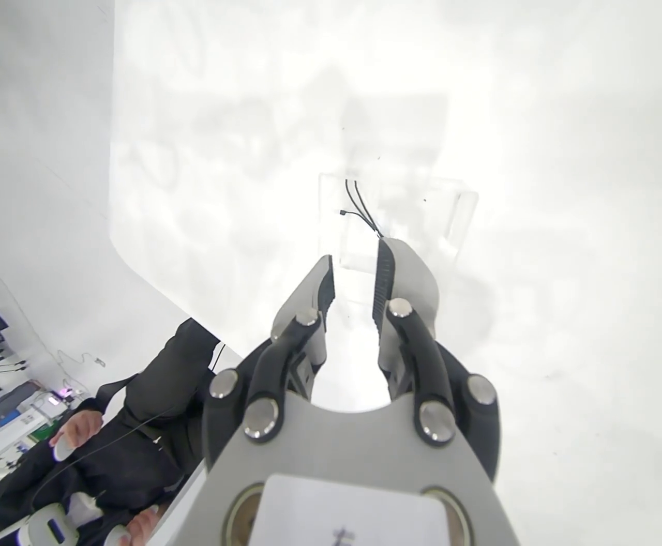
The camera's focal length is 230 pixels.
Q1. Camera-to-point at (x=205, y=133) range?
1) 423 millimetres
2) 203 millimetres
A1. 2

Q2. How far off is the white desk at (x=543, y=311) from whoever took this picture?
1) 175 millimetres
2) 120 millimetres
A2. 1

Q3. Which is at a greater distance from the camera, the point at (x=259, y=430) or the point at (x=341, y=294)?
1) the point at (x=341, y=294)
2) the point at (x=259, y=430)
A3. 1

Q4. The point at (x=144, y=106) nearer to the lens than the point at (x=606, y=366)?
1) Yes
2) No
A4. 2

